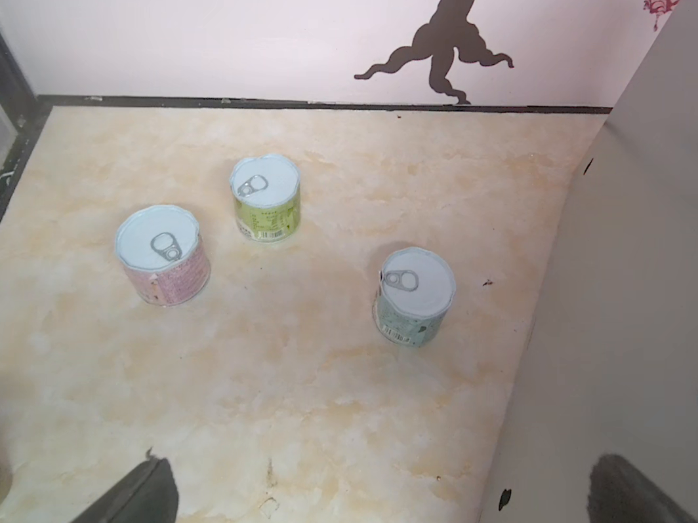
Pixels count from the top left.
### Estimate the true distance between pixel (84, 390) and the floor near (27, 379). Roughly is fine.
approx. 5cm

### When you look at this photo, can you tell me which of the two, the floor near (27, 379) or pixel (189, 149), is positioned farther away from the camera that took it?
pixel (189, 149)

### What is the Euclidean distance between pixel (152, 1) and pixel (56, 101)? Roughly is fine.
approx. 20cm

### Guess how far pixel (569, 184) is from the lens. Roughly is fine.
approx. 60cm

### Find the real distance, not the image one, between pixel (569, 184) and pixel (189, 149). Roughly is fine.
approx. 52cm

